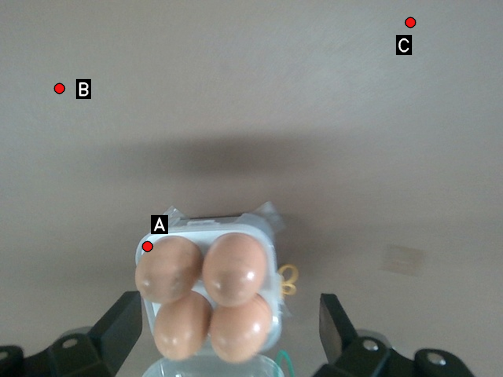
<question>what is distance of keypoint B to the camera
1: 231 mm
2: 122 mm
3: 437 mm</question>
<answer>1</answer>
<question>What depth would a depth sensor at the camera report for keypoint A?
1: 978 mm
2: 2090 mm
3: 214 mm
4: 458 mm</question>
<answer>3</answer>
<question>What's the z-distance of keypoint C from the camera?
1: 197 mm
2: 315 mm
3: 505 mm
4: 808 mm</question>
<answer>1</answer>
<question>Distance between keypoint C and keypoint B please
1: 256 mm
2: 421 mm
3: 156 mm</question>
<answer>1</answer>
